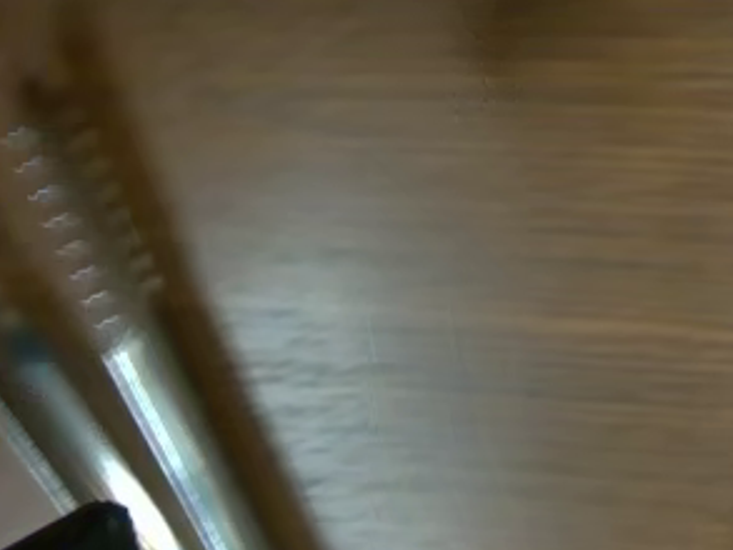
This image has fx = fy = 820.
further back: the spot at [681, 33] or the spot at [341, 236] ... the spot at [341, 236]
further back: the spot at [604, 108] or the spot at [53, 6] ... the spot at [53, 6]
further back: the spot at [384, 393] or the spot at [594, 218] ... the spot at [384, 393]
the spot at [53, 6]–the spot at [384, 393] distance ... 87 mm
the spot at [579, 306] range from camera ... 137 mm
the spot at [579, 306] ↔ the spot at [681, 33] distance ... 49 mm
